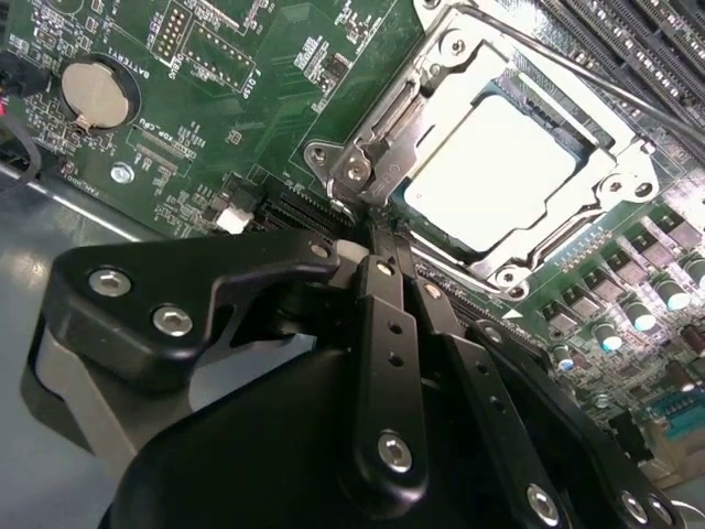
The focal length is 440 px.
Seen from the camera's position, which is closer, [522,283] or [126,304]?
[126,304]

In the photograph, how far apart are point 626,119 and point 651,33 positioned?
0.94 inches

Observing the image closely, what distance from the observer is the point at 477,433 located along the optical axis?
2.97 inches

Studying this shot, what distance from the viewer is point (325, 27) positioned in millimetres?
123

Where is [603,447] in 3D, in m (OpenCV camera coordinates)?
(0.052, 0.038, 0.089)

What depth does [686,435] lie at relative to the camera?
0.649 ft

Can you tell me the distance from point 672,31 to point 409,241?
0.312 ft

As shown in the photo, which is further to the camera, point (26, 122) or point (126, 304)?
point (26, 122)

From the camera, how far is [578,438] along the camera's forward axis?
0.295 feet

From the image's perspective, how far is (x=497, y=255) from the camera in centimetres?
15.5

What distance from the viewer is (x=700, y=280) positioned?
0.15 meters

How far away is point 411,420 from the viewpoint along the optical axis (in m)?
0.07

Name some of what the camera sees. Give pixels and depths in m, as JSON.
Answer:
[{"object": "cpu cover", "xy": [619, 185], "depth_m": 0.139}, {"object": "coin battery", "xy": [94, 93], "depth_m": 0.131}, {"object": "thin metal lever rod", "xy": [559, 56], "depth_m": 0.122}]

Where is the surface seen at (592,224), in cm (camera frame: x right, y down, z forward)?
(8.2, -1.3, 14.7)

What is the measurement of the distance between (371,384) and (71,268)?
5.2 cm

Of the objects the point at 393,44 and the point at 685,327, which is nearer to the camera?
the point at 393,44

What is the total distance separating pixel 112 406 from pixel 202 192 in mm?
104

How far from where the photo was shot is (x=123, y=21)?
125mm
